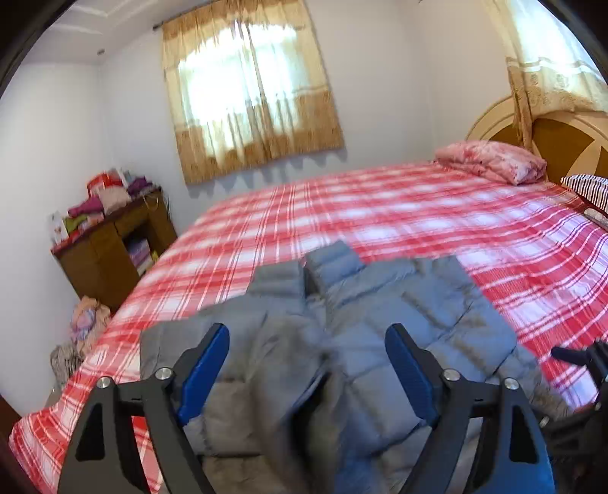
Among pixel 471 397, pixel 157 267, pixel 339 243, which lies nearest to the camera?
pixel 471 397

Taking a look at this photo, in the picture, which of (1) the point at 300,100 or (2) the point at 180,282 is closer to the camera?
(2) the point at 180,282

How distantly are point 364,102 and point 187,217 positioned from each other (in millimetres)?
2030

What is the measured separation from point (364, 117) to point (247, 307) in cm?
205.3

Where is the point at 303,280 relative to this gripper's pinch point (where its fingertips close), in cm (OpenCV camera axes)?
(-0.7, -0.4, 24.4)

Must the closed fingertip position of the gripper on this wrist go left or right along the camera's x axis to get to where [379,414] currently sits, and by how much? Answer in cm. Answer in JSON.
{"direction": "right", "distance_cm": 6.5}

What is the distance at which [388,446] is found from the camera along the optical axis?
150 millimetres

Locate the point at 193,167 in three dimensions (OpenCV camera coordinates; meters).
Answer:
(-1.053, -0.868, 1.874)

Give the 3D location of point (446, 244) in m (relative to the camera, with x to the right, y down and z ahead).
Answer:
(0.303, -0.035, 0.448)

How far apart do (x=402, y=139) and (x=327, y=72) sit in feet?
3.06

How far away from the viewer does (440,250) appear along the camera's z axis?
1.434ft

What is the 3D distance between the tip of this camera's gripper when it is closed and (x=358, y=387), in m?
0.12

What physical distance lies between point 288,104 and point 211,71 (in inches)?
31.87

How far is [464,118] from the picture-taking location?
4.233 ft

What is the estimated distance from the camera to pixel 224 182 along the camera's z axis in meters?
2.03

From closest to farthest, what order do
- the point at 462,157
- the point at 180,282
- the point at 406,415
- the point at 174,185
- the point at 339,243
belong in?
1. the point at 406,415
2. the point at 339,243
3. the point at 180,282
4. the point at 462,157
5. the point at 174,185

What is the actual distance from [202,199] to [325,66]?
170.5 centimetres

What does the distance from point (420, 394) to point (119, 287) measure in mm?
1861

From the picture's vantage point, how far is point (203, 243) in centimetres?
75.0

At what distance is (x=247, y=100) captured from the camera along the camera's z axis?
63.66 inches

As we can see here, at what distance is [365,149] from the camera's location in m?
1.92

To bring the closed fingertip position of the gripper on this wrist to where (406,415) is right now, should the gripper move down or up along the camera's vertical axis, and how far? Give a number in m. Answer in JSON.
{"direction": "down", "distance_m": 0.103}

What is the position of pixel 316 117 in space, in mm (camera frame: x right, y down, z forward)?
(79, -1219, 1741)

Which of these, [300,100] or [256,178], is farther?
[256,178]

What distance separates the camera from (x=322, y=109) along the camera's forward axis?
5.583 ft

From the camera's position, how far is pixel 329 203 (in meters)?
0.83

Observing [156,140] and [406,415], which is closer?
[406,415]
